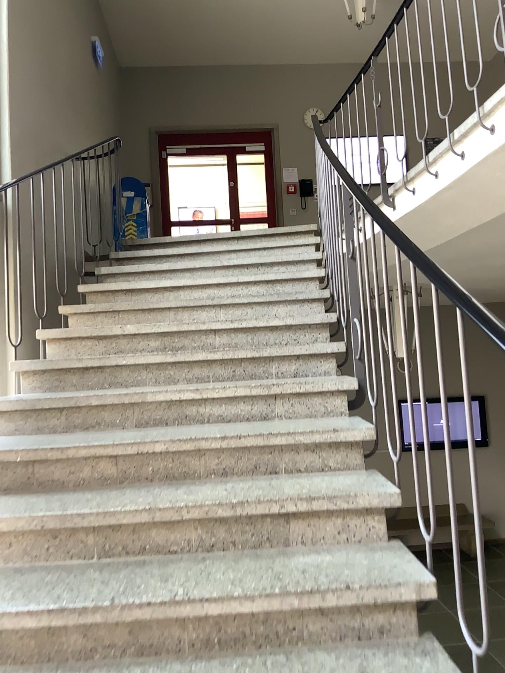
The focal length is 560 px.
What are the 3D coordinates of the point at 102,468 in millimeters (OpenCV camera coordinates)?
(-546, 509, 2057)

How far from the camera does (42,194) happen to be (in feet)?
11.8

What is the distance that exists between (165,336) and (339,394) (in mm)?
1038

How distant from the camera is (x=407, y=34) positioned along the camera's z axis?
3.17 meters

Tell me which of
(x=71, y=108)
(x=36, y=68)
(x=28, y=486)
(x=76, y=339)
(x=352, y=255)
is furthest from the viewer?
(x=71, y=108)

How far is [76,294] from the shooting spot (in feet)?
11.6

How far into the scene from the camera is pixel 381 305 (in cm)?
194

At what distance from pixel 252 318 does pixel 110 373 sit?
2.72 feet

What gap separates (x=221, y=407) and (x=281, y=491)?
0.65 meters

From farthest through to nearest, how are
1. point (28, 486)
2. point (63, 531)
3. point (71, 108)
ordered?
point (71, 108) → point (28, 486) → point (63, 531)

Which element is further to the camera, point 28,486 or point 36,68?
point 36,68

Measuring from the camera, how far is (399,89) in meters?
3.37

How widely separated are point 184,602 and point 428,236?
296 centimetres

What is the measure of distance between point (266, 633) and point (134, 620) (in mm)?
342

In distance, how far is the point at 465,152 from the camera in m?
2.74

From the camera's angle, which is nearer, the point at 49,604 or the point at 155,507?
the point at 49,604

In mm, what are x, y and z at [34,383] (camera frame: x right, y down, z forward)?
(-1046, 263, 2701)

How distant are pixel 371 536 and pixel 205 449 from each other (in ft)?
2.17

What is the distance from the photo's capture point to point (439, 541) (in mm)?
1527

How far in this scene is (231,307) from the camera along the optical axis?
3.25 m

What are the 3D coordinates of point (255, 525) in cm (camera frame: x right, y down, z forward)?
(1, 62, 178)

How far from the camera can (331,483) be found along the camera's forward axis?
1.85 meters
